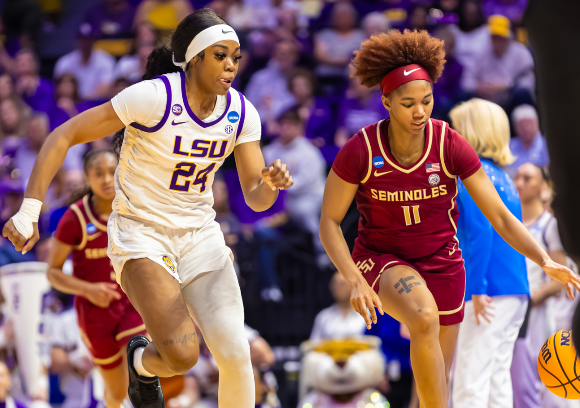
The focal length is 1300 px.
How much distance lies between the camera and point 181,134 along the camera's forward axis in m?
6.60

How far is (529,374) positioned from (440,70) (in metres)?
3.34

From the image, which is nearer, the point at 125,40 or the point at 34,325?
the point at 34,325

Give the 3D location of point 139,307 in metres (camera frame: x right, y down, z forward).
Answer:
(-0.73, 0.50, 6.33)

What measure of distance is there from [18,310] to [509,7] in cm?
829

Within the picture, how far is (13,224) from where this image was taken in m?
5.98

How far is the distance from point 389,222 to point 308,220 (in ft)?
24.9

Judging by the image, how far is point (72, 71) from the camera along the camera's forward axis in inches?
722

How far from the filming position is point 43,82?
1830 centimetres

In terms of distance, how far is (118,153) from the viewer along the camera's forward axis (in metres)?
7.62

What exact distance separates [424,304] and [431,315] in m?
0.06

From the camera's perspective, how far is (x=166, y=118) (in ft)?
21.5

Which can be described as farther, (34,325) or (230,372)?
(34,325)

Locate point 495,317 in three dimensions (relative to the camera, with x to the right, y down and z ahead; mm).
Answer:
(1349, 747, 8516)

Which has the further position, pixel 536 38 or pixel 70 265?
pixel 70 265

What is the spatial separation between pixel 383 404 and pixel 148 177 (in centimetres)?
456

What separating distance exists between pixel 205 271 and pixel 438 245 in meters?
1.28

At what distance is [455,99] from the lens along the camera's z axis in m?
15.8

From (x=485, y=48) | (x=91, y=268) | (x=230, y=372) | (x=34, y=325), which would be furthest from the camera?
(x=485, y=48)

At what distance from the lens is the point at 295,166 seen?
1502 centimetres

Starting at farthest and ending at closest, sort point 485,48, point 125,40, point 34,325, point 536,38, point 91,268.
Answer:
point 125,40 → point 485,48 → point 34,325 → point 91,268 → point 536,38

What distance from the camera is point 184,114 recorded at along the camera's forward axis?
21.7 ft

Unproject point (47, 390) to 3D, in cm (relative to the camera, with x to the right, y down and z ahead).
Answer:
(-238, 183, 1273)
